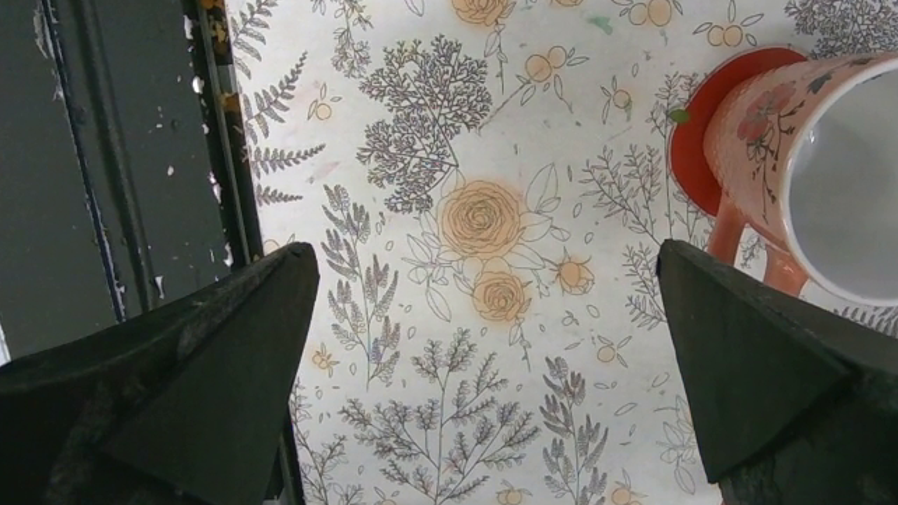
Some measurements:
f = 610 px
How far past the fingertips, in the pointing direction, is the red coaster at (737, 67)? 14.0 centimeters
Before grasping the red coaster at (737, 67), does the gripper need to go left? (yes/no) No
